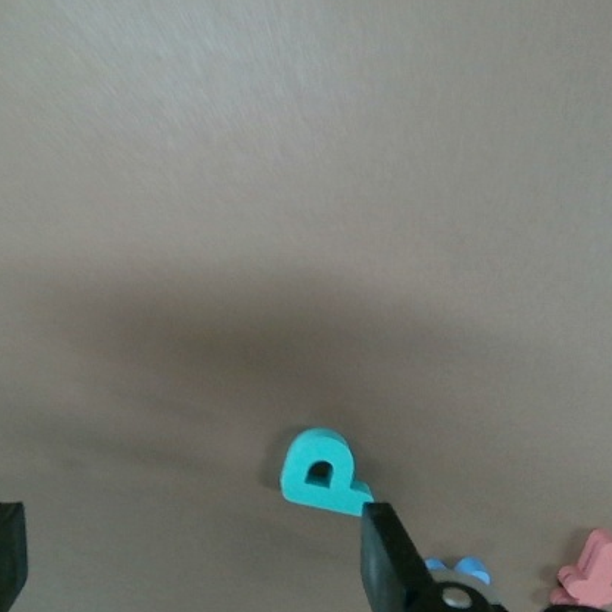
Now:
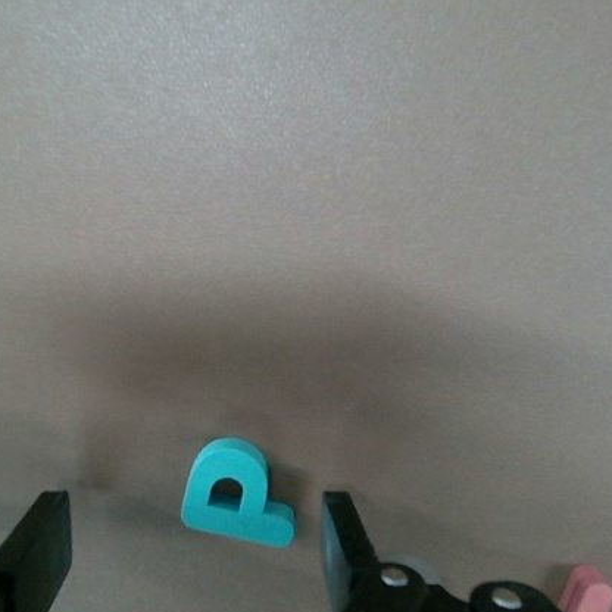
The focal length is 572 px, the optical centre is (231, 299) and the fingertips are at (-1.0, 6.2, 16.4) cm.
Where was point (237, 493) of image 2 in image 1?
[328, 473]
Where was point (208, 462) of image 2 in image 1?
[303, 448]
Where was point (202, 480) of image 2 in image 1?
[299, 462]
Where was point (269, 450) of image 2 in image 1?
[353, 439]
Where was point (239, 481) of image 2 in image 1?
[330, 463]
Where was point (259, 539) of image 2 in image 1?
[348, 510]
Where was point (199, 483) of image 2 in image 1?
[296, 465]
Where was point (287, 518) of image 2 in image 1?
[368, 494]
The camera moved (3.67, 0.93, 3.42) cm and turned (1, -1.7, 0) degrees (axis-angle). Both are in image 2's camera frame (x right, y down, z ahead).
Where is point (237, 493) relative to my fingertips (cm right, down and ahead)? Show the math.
Match in image 1: (328, 473)
Lens distortion: small
Without the rotation = (328, 473) rotated by (-1, 1.7, 0) degrees = (346, 485)
Disparity in x = 346 − 237 = 109 px
Pixels from centre = 346 − 231 = 115 px
Depth = (focal length × move right − pixels from centre × move ahead) / disparity = (572 × 3.67 − 115 × 3.42) / 109 = (2099.24 − 393.3) / 109 = 1705.94 / 109 = 15.7 cm
Right of the camera = (x − centre x) × depth / focal length = (237 − 231) × 15.7 / 572 = 0.2 cm
Down from the camera = (y − centre y) × depth / focal length = (493 − 299) × 15.7 / 572 = 5.3 cm
Offset = (right, down, depth) − fingertips = (0.2, 5.3, 15.7) − (-1.0, 6.2, 16.4) = (1.2, -0.9, -0.7) cm
If I closed now, would that point be between the fingertips? yes
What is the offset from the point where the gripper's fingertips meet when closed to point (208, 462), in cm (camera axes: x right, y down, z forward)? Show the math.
Match in image 1: (303, 448)
Lens distortion: small
Without the rotation = (303, 448) rotated by (-1, 1.7, 0) degrees = (321, 459)
Disparity in x = 321 − 208 = 113 px
Pixels from centre = 321 − 231 = 90 px
Depth = (focal length × move right − pixels from centre × move ahead) / disparity = (572 × 3.67 − 90 × 3.42) / 113 = (2099.24 − 307.8) / 113 = 1791.44 / 113 = 15.9 cm
Right of the camera = (x − centre x) × depth / focal length = (208 − 231) × 15.9 / 572 = -0.6 cm
Down from the camera = (y − centre y) × depth / focal length = (462 − 299) × 15.9 / 572 = 4.5 cm
Offset = (right, down, depth) − fingertips = (-0.6, 4.5, 15.9) − (-1.0, 6.2, 16.4) = (0.4, -1.7, -0.5) cm
If I closed now, would that point be between the fingertips? maybe
